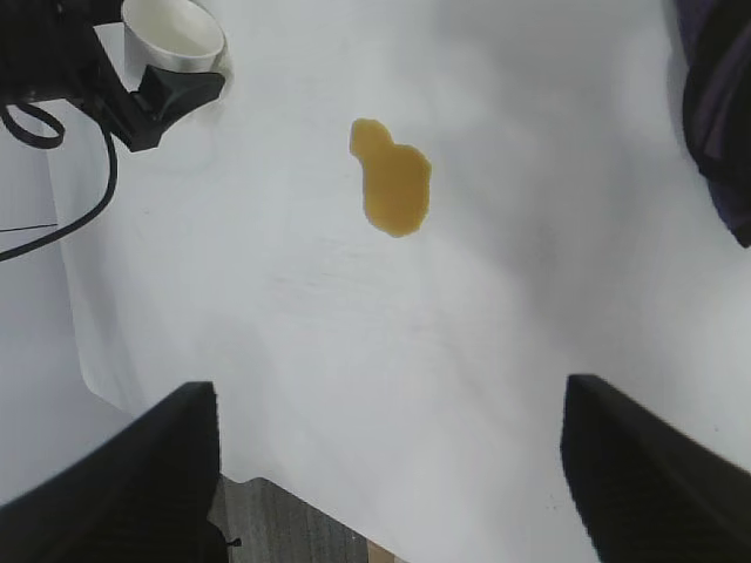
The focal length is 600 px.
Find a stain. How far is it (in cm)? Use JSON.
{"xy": [394, 169], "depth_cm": 35.9}
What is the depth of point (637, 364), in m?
0.279
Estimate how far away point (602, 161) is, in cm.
27.7
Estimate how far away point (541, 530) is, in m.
0.325
